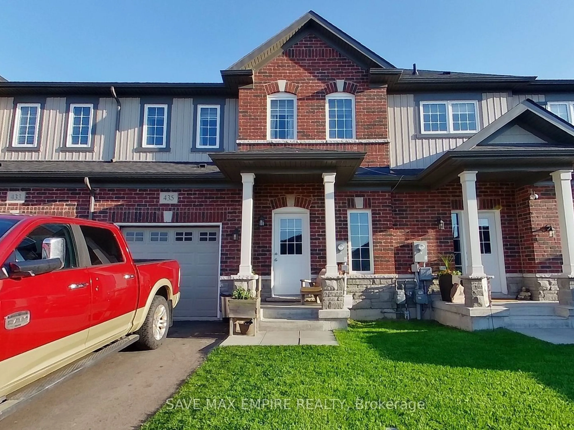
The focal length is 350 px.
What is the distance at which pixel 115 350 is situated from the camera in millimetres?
4143

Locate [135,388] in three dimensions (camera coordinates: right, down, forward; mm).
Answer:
(-1726, 1989, 4102)

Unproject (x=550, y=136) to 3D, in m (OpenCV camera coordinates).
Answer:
(5.81, -1.72, 7.66)

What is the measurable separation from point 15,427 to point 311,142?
7.73 metres

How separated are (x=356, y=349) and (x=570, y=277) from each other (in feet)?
16.8

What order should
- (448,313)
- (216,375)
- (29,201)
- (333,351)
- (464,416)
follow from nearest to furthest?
(464,416) → (216,375) → (333,351) → (448,313) → (29,201)

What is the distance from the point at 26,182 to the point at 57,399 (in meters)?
7.10

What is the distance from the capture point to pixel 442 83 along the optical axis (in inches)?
373

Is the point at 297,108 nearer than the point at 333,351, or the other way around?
the point at 333,351

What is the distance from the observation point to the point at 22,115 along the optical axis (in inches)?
388

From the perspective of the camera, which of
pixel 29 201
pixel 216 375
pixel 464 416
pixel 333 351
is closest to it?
pixel 464 416

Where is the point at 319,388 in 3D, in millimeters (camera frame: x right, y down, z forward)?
(352, 1880, 3840)

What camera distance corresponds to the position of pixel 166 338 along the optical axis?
655cm

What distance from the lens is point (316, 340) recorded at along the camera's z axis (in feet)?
19.9

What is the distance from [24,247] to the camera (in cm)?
318

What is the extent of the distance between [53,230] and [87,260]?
1.54 ft

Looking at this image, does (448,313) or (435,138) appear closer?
(448,313)

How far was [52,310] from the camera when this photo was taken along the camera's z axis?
10.1ft

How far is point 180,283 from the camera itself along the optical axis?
8792 millimetres

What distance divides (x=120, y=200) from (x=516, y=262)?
1009 centimetres

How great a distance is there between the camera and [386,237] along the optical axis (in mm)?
8693

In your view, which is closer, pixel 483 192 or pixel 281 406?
pixel 281 406

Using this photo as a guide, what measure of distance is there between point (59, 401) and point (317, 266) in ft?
19.2
